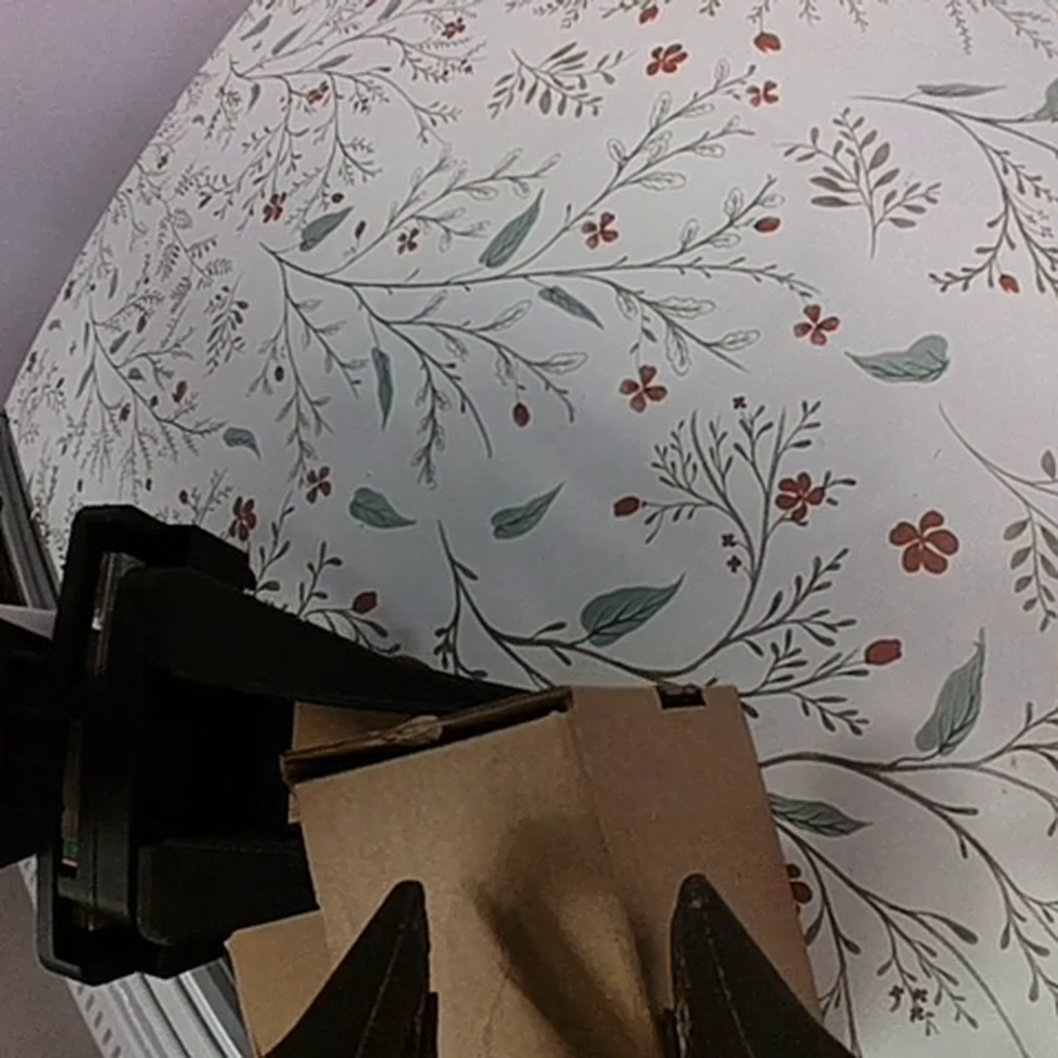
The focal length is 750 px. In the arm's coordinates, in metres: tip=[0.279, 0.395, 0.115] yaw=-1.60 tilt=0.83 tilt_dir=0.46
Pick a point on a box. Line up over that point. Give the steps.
Box: at (552, 816)
Where the gripper would land: (555, 908)
Offset right in the image ≈ 0.001 m
Offset up in the image ≈ 0.013 m
Image right, in the arm's axes = (cos(yaw), sin(yaw)) = (cos(-1.60), sin(-1.60)) = (-0.029, -1.000)
Image up, in the arm's axes = (-sin(yaw), cos(yaw)) = (1.000, -0.029)
Move = offset right × image right + offset up × image up = 0.001 × (-0.029, -1.000) + 0.013 × (1.000, -0.029) = (0.013, -0.001) m
Goal = tip + move = (0.279, 0.395) + (0.013, -0.001) = (0.292, 0.394) m
Distance to move = √(0.013² + (-0.001)²) = 0.013 m
Lined up already (within 0.02 m)? 0.013 < 0.02, so yes
